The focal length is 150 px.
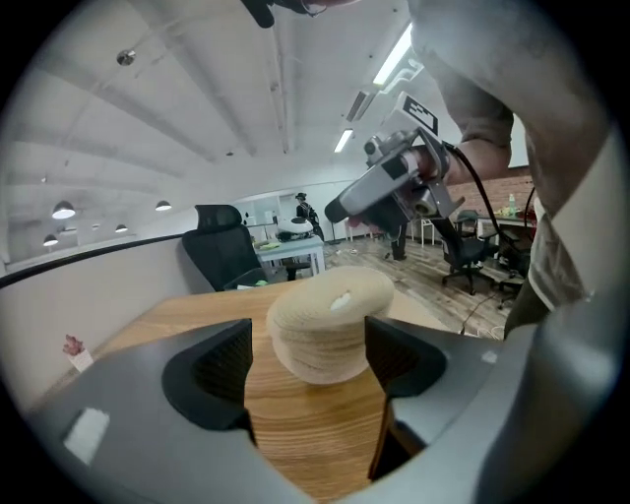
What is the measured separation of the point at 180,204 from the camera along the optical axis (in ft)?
14.717

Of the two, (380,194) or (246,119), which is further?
(246,119)

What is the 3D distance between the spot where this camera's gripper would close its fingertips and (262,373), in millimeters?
169

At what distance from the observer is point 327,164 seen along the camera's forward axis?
499.8cm

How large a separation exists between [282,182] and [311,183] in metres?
1.060

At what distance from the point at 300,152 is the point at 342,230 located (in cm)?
327.9

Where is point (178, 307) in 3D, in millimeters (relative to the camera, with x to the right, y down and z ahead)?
(-462, 199, 390)

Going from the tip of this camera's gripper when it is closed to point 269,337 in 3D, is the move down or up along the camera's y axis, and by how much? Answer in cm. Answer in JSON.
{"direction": "down", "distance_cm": 11.5}

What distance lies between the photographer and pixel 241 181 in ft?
15.625

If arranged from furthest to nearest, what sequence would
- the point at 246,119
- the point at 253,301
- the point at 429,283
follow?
the point at 246,119, the point at 429,283, the point at 253,301

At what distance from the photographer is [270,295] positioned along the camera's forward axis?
1.383 feet

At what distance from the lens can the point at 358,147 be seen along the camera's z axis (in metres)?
4.497

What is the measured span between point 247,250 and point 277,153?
512.3 centimetres

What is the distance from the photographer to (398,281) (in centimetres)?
190.0

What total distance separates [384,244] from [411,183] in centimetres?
420.3

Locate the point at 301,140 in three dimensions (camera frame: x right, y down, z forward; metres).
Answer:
(-0.353, -3.531, 4.125)

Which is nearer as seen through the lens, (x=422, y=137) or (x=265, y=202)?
(x=422, y=137)

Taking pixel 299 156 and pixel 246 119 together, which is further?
pixel 299 156

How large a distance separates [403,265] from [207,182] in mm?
6482

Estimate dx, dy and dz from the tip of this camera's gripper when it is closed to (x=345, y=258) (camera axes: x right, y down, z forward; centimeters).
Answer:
(73.3, 13.8, 325.0)

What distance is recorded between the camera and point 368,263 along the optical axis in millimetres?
2791

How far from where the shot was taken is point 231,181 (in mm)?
4696

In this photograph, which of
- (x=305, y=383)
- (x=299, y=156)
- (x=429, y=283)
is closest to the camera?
(x=305, y=383)

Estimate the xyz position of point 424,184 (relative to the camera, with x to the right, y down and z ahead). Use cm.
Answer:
(13.4, -7.9, 14.5)

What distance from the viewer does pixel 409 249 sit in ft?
9.981

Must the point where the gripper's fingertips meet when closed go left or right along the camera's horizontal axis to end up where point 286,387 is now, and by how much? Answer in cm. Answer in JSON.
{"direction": "left", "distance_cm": 4.2}

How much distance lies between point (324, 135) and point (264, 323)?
5219 millimetres
